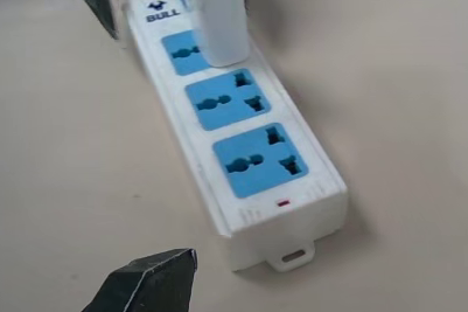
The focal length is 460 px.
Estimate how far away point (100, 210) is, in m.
0.225
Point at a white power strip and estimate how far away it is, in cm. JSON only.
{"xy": [273, 192], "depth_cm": 19.8}
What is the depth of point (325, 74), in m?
0.282
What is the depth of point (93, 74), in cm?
27.6
